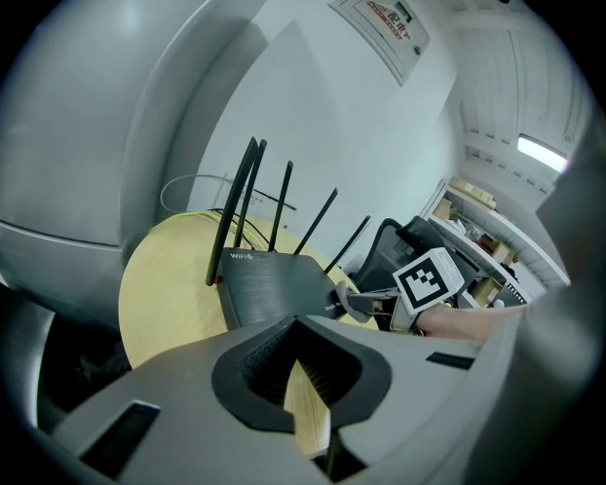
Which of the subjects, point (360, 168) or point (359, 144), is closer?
point (359, 144)

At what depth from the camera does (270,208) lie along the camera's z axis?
55.7 centimetres

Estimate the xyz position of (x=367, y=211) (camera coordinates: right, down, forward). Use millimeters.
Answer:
(386, -182, 828)

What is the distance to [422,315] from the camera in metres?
0.160

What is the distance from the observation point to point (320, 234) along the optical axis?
77.7 centimetres

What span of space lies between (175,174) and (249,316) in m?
0.662

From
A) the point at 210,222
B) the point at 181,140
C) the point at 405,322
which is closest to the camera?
the point at 405,322

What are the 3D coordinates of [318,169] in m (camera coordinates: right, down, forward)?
(0.063, -0.298, 0.564)

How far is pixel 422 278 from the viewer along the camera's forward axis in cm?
16.1

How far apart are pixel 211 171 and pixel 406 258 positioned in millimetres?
1105

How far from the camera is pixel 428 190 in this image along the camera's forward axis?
1.370m

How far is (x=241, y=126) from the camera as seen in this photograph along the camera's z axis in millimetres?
370

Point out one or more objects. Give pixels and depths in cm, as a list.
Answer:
- worktop [169,295]: 15.2 cm

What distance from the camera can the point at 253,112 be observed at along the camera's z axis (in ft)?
1.176

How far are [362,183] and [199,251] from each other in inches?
29.33

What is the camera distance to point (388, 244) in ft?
2.778

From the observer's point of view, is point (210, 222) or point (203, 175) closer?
point (210, 222)

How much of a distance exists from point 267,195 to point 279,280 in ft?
1.307
